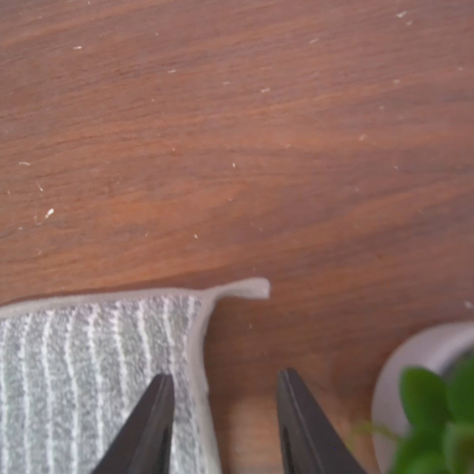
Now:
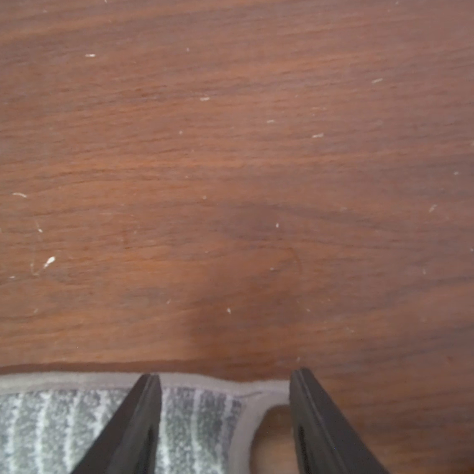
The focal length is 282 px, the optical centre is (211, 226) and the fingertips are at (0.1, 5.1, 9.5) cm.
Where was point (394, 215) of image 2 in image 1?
[330, 146]
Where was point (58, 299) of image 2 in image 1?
[57, 242]
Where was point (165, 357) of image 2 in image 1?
[145, 278]
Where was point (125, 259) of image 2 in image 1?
[110, 204]
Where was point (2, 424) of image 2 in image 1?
[16, 336]
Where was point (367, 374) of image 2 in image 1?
[311, 275]
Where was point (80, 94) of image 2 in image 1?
[70, 79]
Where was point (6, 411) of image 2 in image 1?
[19, 327]
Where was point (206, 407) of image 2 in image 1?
[173, 306]
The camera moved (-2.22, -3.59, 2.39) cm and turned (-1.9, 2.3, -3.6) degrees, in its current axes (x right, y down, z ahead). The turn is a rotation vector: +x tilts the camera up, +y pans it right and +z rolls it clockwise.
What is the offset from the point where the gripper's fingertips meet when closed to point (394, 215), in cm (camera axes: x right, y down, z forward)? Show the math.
Match in image 1: (330, 146)
Lens distortion: small
Without the rotation = (330, 146) rotated by (1.9, -2.3, 3.6) degrees = (323, 144)
Shift in x = 323 − 394 = -71 px
Pixels from centre = 323 − 211 = 112 px
Depth = (focal length × move right − pixels from centre × move ahead) / shift = (282 × (-2.22) − 112 × 2.39) / (-71) = (-626.04 − 267.68) / (-71) = -893.72 / (-71) = 12.6 cm
Right of the camera = (x − centre x) × depth / focal length = (394 − 211) × 12.6 / 282 = 8.2 cm
Down from the camera = (y − centre y) × depth / focal length = (215 − 226) × 12.6 / 282 = -0.5 cm
From the fingertips = (right, down, depth) − fingertips = (8.2, -0.5, 12.6) − (0.1, 5.1, 9.5) = (8.1, -5.6, 3.1) cm
If I closed now, would that point be between the fingertips? no
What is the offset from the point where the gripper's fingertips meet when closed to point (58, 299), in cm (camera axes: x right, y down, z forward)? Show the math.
Match in image 1: (57, 242)
Lens distortion: small
Without the rotation = (57, 242) rotated by (1.9, -2.3, 3.6) degrees = (42, 223)
Shift in y = 223 − 299 = -76 px
Pixels from centre = 223 − 226 = -3 px
Depth = (focal length × move down − pixels from centre × move ahead) / shift = (282 × (-3.59) − (-3) × 2.39) / (-76) = (-1012.38 − (-7.17)) / (-76) = -1005.21 / (-76) = 13.2 cm
Right of the camera ≈ -7.2 cm
Down from the camera ≈ 3.2 cm
From the fingertips = (right, down, depth) − fingertips = (-7.2, 3.2, 13.2) − (0.1, 5.1, 9.5) = (-7.3, -1.9, 3.7) cm
If I closed now, would that point be between the fingertips? no
